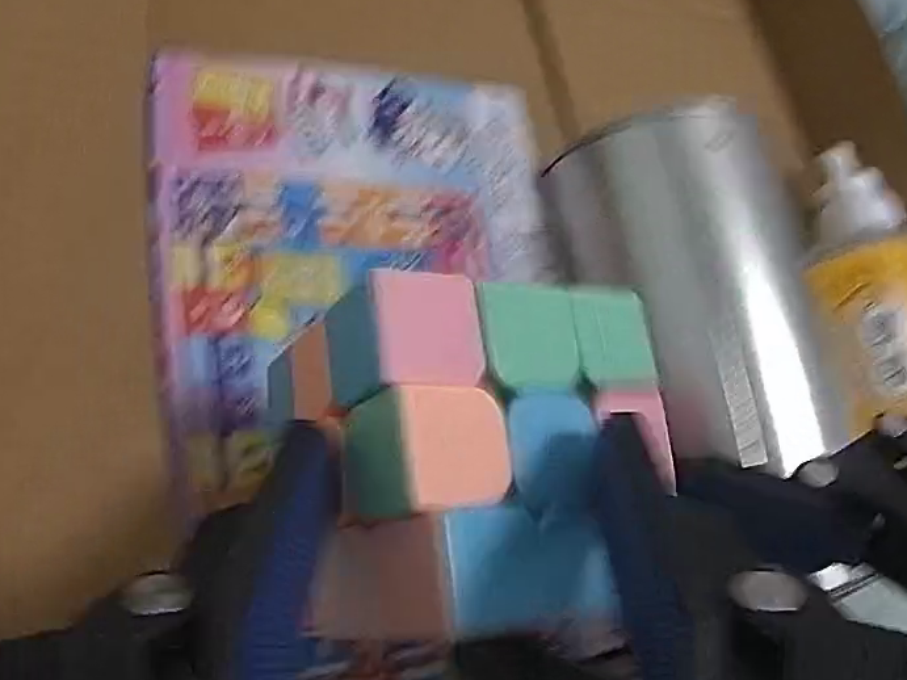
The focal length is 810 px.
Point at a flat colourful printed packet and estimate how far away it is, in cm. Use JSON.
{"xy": [320, 181], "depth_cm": 23.8}
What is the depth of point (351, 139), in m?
0.248
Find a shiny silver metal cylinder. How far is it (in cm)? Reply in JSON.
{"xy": [685, 261], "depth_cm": 24.2}
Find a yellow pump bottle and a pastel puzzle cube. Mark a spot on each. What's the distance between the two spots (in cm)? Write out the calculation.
Yellow pump bottle: pixel (891, 314), depth ≈ 26.9 cm
Pastel puzzle cube: pixel (466, 433), depth ≈ 11.2 cm
Gap across the image ≈ 15.8 cm
Depth gap = 26.9 − 11.2 = 15.7 cm
Straight-line distance = √(gap across the image² + depth gap²) = √(15.8² + 15.7²) = 22.3 cm
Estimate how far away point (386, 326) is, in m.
0.117
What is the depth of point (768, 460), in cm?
21.8
